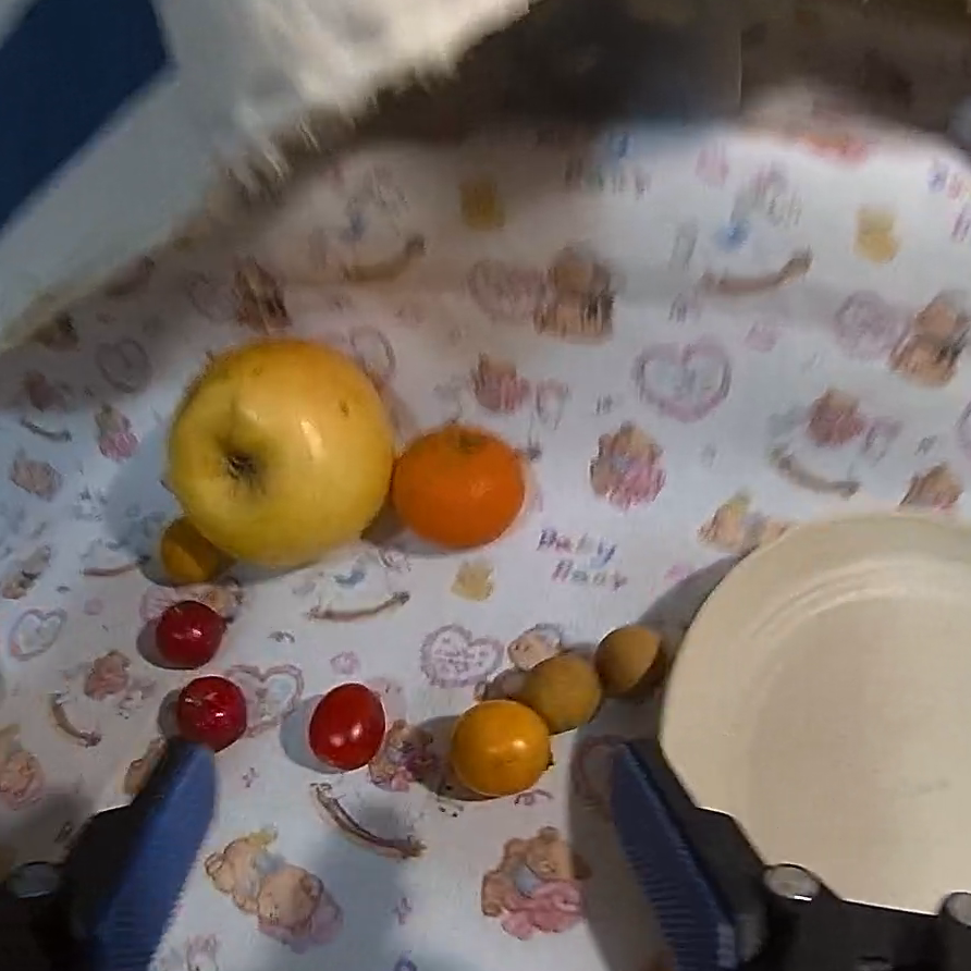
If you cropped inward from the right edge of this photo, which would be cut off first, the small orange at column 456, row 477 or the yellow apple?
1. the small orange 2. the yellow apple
1. the small orange
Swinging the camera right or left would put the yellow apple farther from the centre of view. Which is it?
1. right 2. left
1. right
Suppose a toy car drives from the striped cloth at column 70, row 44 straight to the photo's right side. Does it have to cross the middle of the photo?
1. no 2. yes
2. yes
